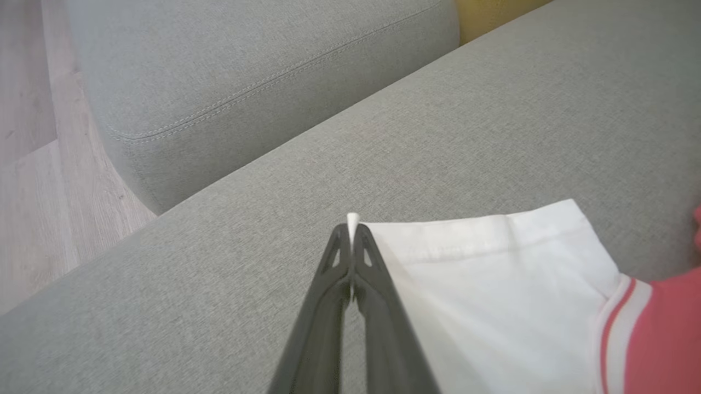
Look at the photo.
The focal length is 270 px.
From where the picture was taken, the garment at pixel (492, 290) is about 0.15 m away.
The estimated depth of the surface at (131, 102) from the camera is 0.29 m.
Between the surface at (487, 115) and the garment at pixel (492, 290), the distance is 0.14 m.
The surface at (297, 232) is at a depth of 0.18 m.
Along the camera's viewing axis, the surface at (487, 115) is 0.21 m out.
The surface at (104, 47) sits 0.33 m from the camera.
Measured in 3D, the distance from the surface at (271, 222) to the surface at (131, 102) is 0.26 m.
